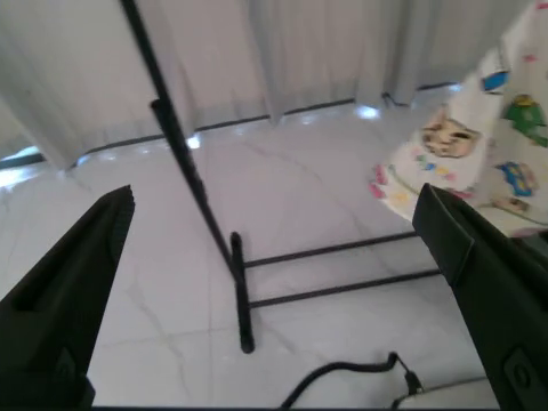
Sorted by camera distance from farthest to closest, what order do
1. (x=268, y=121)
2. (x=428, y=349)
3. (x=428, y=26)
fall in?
1. (x=268, y=121)
2. (x=428, y=26)
3. (x=428, y=349)

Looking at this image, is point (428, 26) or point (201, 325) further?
point (428, 26)

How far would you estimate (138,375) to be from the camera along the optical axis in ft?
3.463

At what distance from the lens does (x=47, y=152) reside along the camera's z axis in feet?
4.748

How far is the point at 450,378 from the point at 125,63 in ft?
4.741

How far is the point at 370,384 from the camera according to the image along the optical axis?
1.001 metres

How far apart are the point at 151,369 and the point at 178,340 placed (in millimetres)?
110

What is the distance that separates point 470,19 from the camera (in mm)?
1415

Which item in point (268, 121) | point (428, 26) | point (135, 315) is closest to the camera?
point (135, 315)

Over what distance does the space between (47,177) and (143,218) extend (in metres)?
0.541

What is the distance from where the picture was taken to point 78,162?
1577 mm

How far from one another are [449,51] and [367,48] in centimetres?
35.3

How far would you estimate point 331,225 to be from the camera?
129.7 centimetres

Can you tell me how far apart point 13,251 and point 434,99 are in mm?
1799

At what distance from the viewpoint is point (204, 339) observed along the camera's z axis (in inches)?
43.44

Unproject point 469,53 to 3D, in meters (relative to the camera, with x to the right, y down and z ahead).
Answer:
(0.777, -0.608, 1.530)

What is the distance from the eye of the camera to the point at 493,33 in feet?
4.827

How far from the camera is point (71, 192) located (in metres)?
1.478

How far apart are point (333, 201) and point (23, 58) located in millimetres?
1215

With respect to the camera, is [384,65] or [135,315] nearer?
[135,315]

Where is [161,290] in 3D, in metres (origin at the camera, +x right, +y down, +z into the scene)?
(-0.374, 0.283, 1.206)

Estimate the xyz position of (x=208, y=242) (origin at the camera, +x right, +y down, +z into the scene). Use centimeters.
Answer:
(-23.2, 13.1, 129.3)

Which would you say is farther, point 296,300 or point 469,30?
point 469,30
